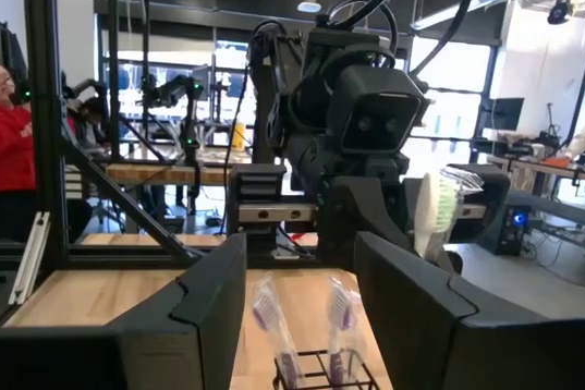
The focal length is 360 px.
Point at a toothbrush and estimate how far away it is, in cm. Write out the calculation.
Location: (436, 205)
Edges: (415, 212), (453, 219)
Size in the image = √((453 − 415)² + (219 − 212)²) = 39 px
True size ≈ 1.7 cm
Depth = focal length × true size / size in the image = 360 × 1.7 / 39 = 15.7 cm
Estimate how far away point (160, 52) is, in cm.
394.2
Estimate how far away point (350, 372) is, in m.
0.270
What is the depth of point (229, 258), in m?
0.085
